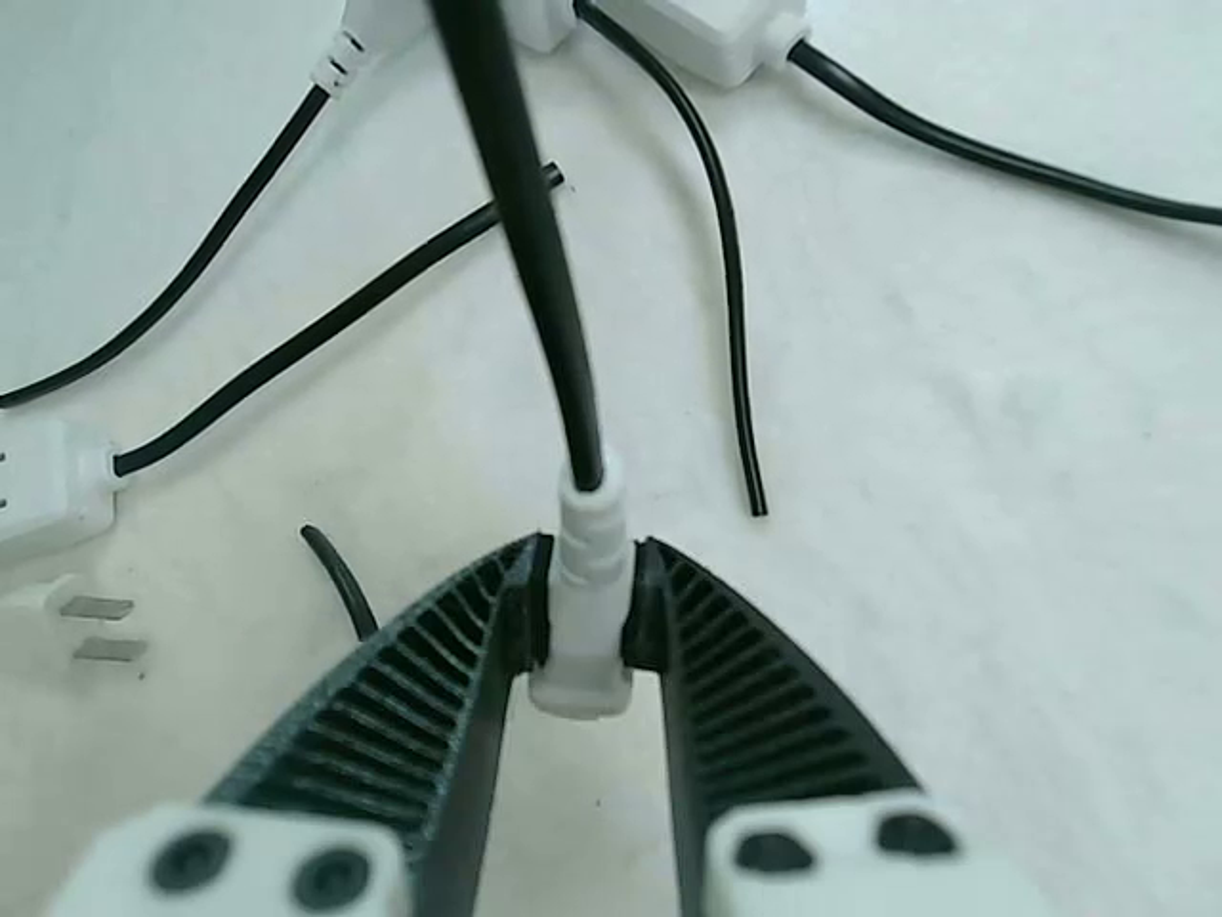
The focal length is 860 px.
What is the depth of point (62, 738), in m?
0.210
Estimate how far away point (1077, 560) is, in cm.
16.3
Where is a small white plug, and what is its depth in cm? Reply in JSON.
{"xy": [583, 682], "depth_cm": 13.3}
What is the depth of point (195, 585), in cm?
21.0
